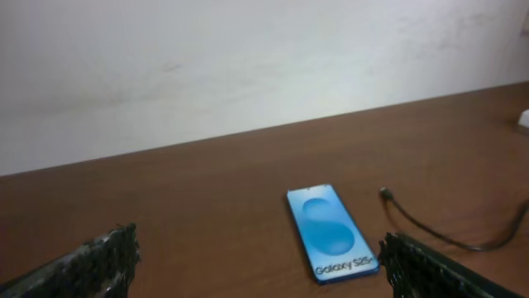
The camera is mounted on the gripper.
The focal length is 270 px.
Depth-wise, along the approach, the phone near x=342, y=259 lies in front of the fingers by 15.2 cm.
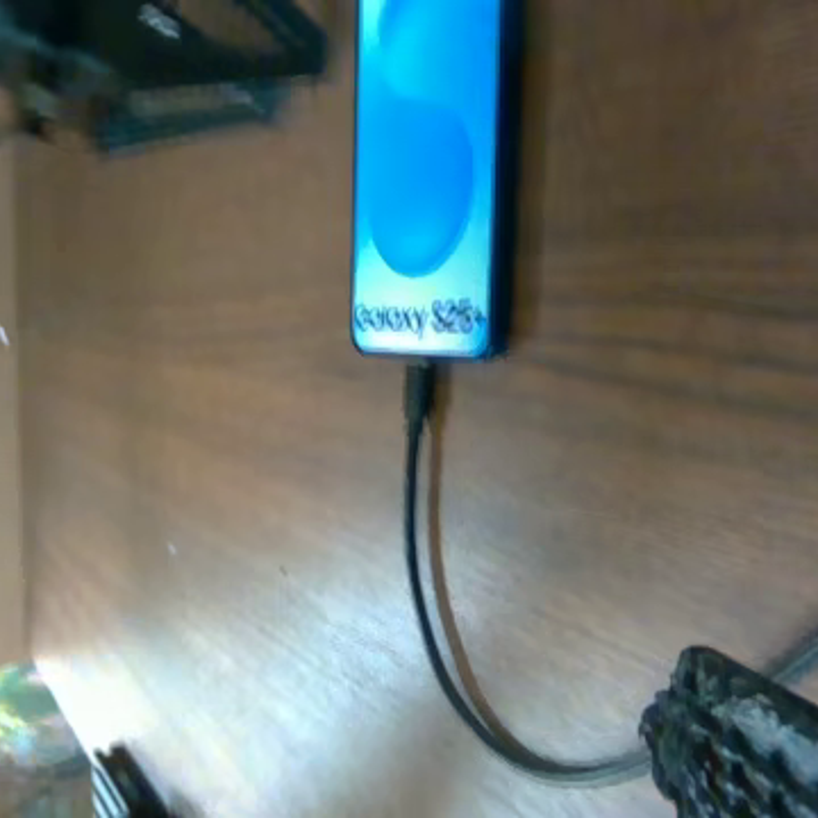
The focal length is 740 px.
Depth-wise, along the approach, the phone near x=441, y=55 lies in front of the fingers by 18.5 cm.
